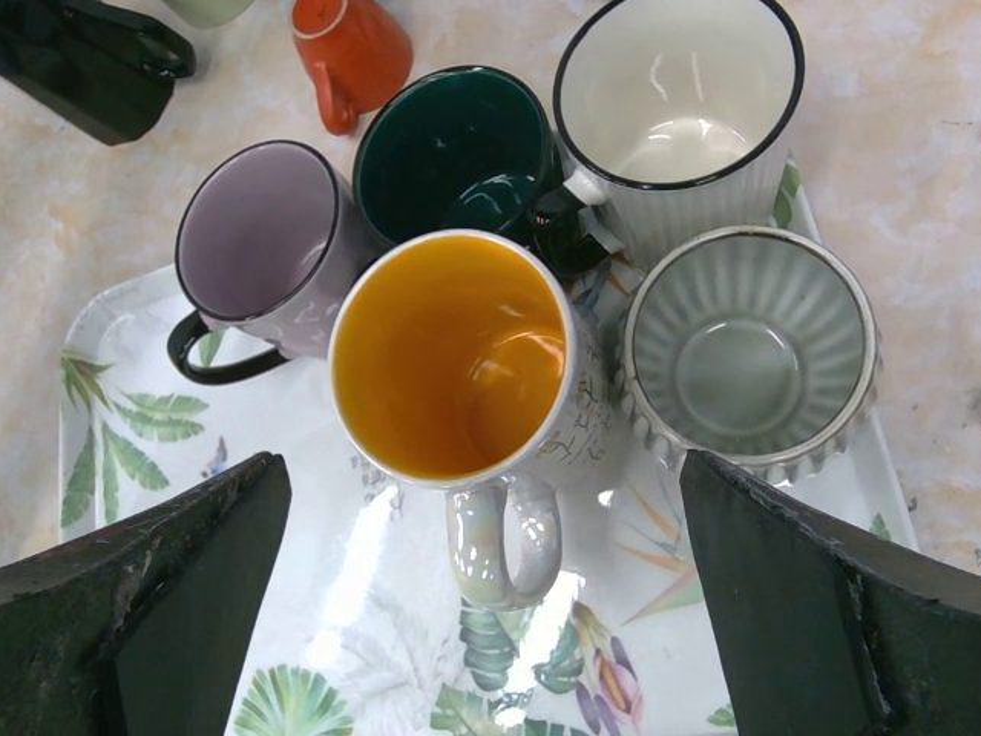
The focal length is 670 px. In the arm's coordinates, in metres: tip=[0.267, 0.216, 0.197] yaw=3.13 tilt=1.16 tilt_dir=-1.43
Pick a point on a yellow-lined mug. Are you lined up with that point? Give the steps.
Yellow-lined mug: pixel (449, 353)
Spot straight below the gripper: (610, 509)
Error right in the picture ≈ -0.061 m
Error up in the picture ≈ 0.065 m
Picture right, in the arm's axes = (cos(yaw), sin(yaw)) = (cos(3.13), sin(3.13)) = (-1.000, 0.012)
Picture up, in the arm's axes = (-sin(yaw), cos(yaw)) = (-0.012, -1.000)
Move = error right × picture right + error up × picture up = -0.061 × (-1.000, 0.012) + 0.065 × (-0.012, -1.000) = (0.060, -0.066) m
Goal = tip + move = (0.267, 0.216) + (0.060, -0.066) = (0.327, 0.150) m
Distance to move = √(0.060² + (-0.066)²) = 0.089 m
Lined up (within 0.02 m)? 0.089 ≥ 0.02, so no
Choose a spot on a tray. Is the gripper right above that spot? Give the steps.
Tray: pixel (112, 445)
Spot straight below the gripper: (610, 509)
Error right in the picture ≈ -0.313 m
Error up in the picture ≈ 0.042 m
Picture right, in the arm's axes = (cos(yaw), sin(yaw)) = (cos(3.13), sin(3.13)) = (-1.000, 0.012)
Picture up, in the arm's axes = (-sin(yaw), cos(yaw)) = (-0.012, -1.000)
Move = error right × picture right + error up × picture up = -0.313 × (-1.000, 0.012) + 0.042 × (-0.012, -1.000) = (0.312, -0.046) m
Goal = tip + move = (0.267, 0.216) + (0.312, -0.046) = (0.579, 0.170) m
Distance to move = √(0.312² + (-0.046)²) = 0.315 m
Lined up (within 0.02 m)? 0.315 ≥ 0.02, so no
